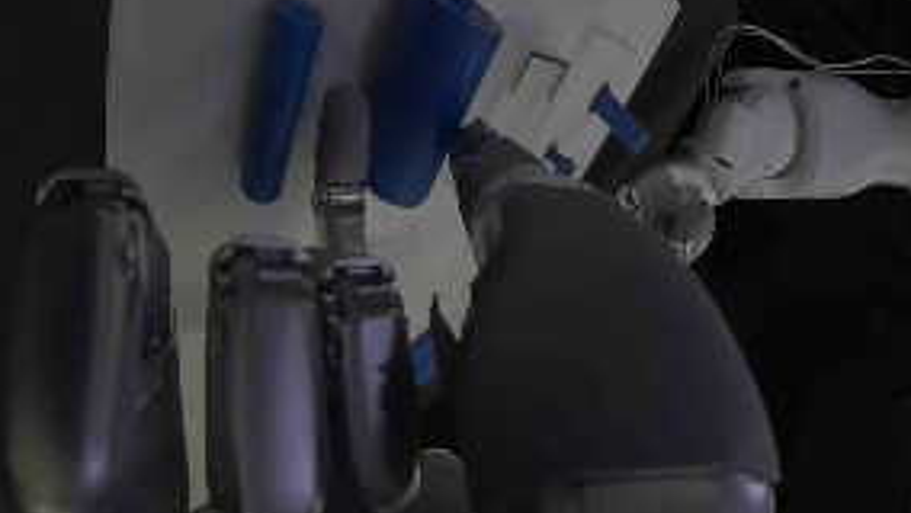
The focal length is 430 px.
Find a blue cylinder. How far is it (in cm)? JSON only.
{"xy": [437, 52], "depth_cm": 12.3}
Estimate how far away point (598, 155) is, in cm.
39.6
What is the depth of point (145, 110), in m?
0.101
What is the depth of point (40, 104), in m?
0.080
